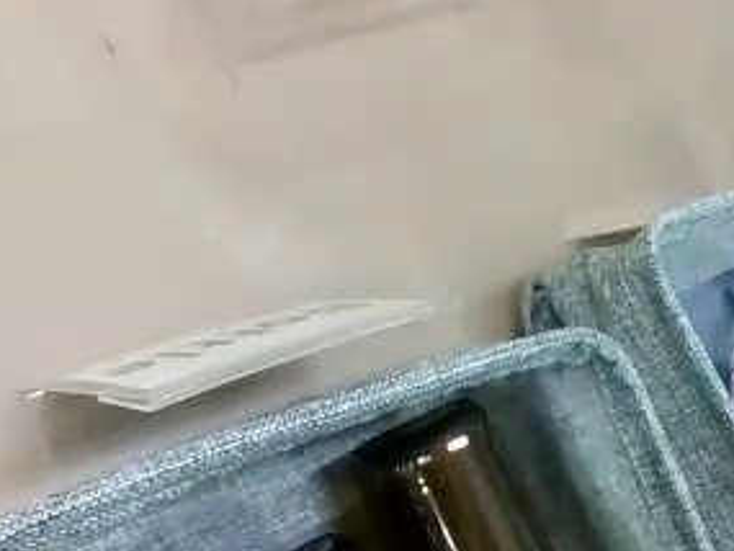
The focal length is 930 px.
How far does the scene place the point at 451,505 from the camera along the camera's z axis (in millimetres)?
316

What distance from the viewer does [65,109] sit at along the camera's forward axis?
1.119 ft

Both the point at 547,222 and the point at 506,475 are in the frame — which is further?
the point at 547,222

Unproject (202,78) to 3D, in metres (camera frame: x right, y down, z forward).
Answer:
(-0.071, -0.083, 0.387)

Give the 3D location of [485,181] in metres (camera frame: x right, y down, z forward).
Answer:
(0.060, -0.049, 0.477)

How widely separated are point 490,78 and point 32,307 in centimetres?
30.2

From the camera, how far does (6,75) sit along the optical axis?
33.1 cm

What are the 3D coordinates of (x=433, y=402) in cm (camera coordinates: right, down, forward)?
(2.4, 4.6, 33.9)

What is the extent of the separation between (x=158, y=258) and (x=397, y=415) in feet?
0.347

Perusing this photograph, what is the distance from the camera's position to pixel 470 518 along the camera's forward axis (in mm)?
316

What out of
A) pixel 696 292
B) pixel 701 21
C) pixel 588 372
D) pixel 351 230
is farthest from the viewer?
pixel 701 21

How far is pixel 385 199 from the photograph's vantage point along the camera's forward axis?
426 millimetres

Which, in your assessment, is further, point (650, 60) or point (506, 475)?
point (650, 60)

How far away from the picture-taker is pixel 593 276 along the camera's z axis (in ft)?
1.337

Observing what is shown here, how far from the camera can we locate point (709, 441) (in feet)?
1.212

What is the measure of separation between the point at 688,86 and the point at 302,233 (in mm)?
411

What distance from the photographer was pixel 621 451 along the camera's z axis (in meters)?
0.359

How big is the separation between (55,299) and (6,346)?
2.5 centimetres

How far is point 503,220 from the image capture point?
0.474 metres

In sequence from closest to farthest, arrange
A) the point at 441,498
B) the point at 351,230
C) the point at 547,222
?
the point at 441,498
the point at 351,230
the point at 547,222

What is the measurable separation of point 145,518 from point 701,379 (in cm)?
22.7

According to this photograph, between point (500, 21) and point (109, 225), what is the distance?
0.303 metres

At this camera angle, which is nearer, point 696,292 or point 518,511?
point 518,511
